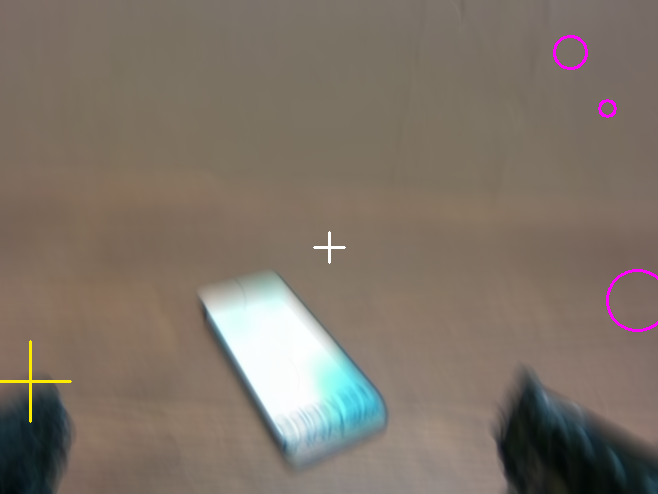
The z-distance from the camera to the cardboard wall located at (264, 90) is 55.1 centimeters.
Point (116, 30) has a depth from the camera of 49.9 centimeters.
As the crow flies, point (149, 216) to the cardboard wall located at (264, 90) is 20.2 centimeters.
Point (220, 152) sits 57.9 centimeters from the camera.
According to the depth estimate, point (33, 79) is 51.2 centimeters from the camera.
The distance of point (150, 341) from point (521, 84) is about 51.9 centimeters.
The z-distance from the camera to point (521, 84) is 58.5 centimeters.
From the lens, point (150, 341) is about 33.8 centimeters away.
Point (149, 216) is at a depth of 50.5 centimeters.
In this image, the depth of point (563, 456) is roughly 8.2 centimeters.
